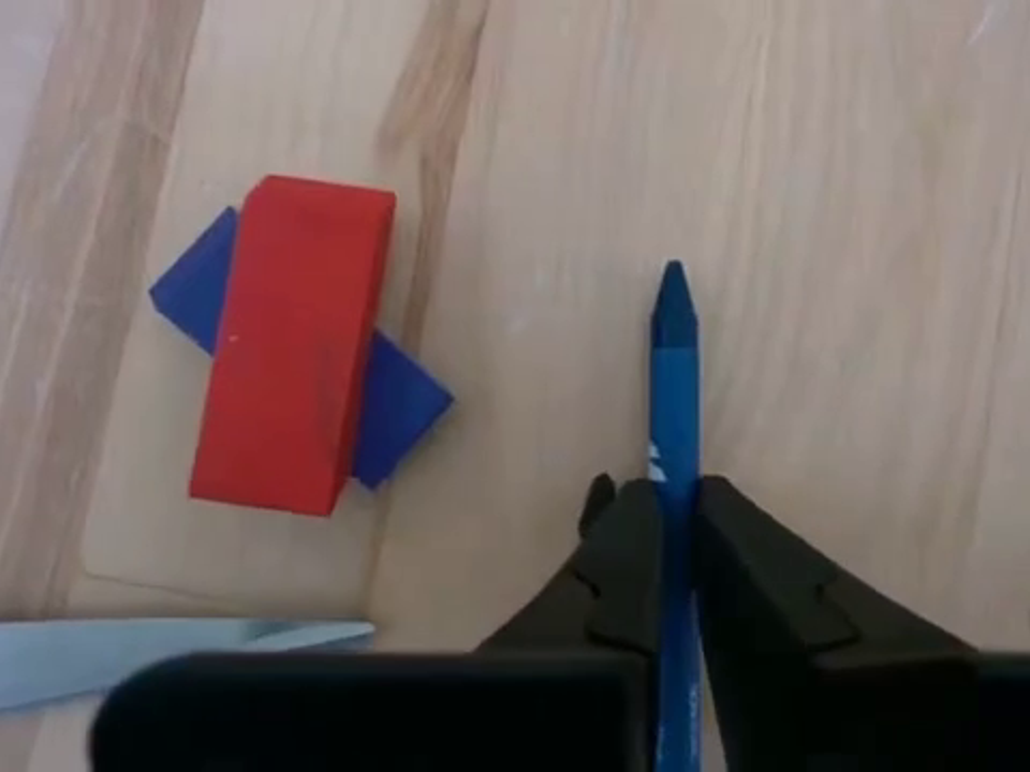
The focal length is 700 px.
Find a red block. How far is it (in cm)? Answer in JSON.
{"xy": [284, 397], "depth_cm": 9.2}
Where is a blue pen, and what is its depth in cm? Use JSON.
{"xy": [674, 361], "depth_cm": 9.8}
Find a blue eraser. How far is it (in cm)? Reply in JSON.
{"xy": [408, 399], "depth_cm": 9.9}
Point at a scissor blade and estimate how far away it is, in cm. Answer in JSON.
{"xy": [3, 665], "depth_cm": 10.2}
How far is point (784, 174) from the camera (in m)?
0.104
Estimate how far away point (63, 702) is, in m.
0.102
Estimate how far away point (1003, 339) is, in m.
0.105
